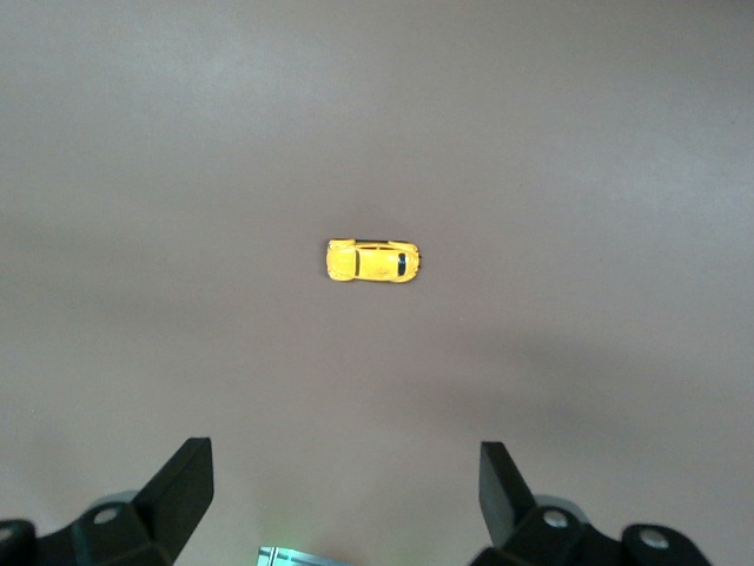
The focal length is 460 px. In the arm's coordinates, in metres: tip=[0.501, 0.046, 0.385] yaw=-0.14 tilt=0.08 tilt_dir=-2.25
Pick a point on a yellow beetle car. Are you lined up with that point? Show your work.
Yellow beetle car: pixel (372, 260)
Where the gripper would land: (380, 278)
Gap right in the image: about -0.008 m
Gap up in the image: about 0.022 m
Image right, in the arm's axes = (cos(yaw), sin(yaw)) = (cos(-0.14), sin(-0.14)) = (0.990, -0.140)
Image up, in the arm's axes = (-sin(yaw), cos(yaw)) = (0.140, 0.990)
Move = gap right * image right + gap up * image up = -0.008 * (0.990, -0.140) + 0.022 * (0.140, 0.990) = (-0.005, 0.023) m
Goal = tip + move = (0.501, 0.046) + (-0.005, 0.023) = (0.496, 0.069) m
Length of the move = sqrt((-0.005)^2 + 0.023^2) = 0.024 m
Lined up (within 0.02 m)? 0.024 >= 0.02, so no
